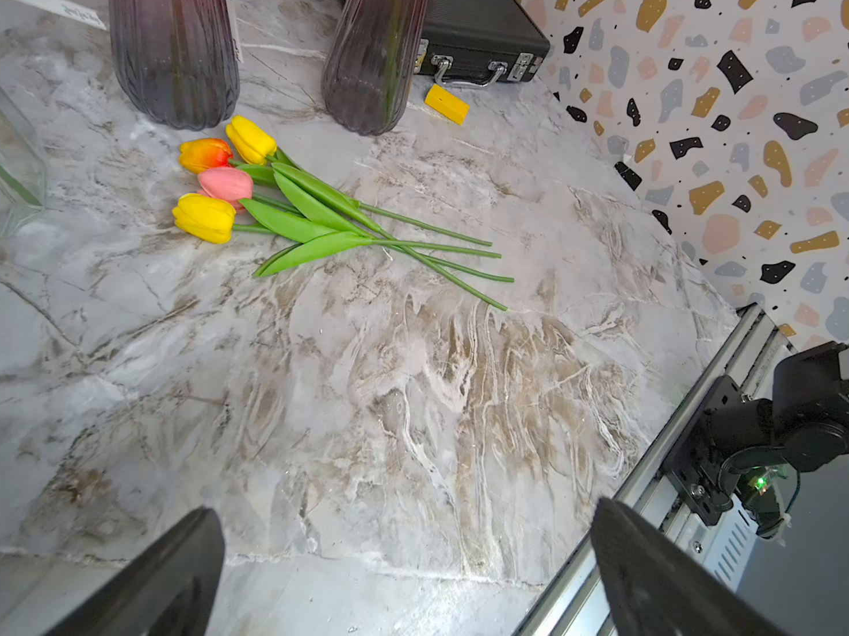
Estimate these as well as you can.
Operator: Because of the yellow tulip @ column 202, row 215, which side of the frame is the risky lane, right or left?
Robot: left
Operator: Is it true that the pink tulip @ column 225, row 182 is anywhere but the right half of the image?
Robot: yes
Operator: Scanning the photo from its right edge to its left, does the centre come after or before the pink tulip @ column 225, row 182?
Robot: before
